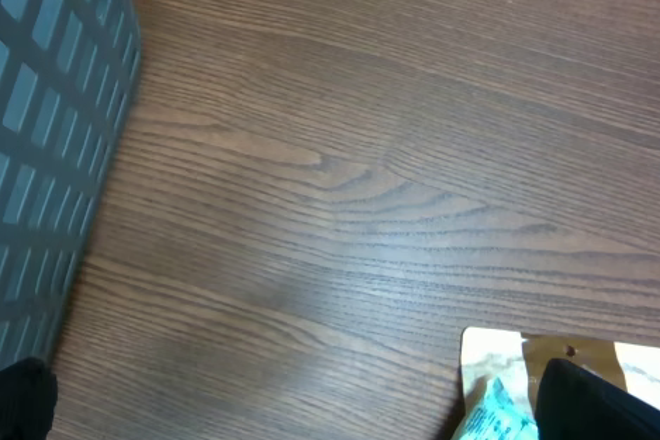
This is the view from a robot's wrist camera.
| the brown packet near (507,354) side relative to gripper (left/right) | Right. |
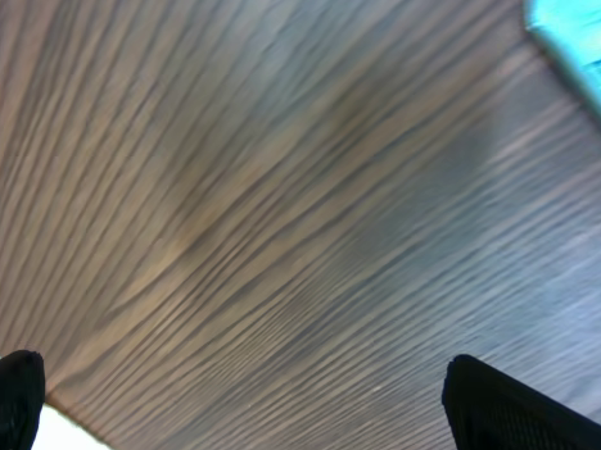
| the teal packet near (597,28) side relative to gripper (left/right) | Right. |
